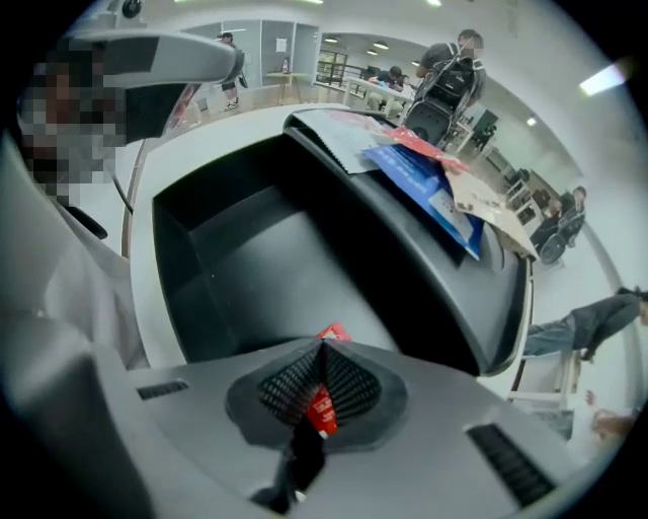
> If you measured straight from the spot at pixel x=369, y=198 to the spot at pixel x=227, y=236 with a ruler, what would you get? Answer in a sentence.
I'd say 13.1 centimeters.
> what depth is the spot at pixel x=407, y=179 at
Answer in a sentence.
The camera is 8.4 centimeters from the spot at pixel x=407, y=179.
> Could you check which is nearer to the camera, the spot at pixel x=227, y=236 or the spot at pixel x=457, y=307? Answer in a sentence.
That would be the spot at pixel x=457, y=307.
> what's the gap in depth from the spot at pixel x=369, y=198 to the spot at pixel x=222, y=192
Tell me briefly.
About 4.0 centimeters further away.
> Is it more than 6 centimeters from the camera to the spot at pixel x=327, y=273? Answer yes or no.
yes
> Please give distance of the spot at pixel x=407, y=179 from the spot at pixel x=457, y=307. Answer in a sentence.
That's roughly 8.1 centimeters.
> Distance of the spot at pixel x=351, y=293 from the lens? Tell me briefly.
Somewhere near 12.4 centimeters.
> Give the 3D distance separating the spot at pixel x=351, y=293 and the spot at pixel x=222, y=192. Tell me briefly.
Roughly 15.5 centimeters.
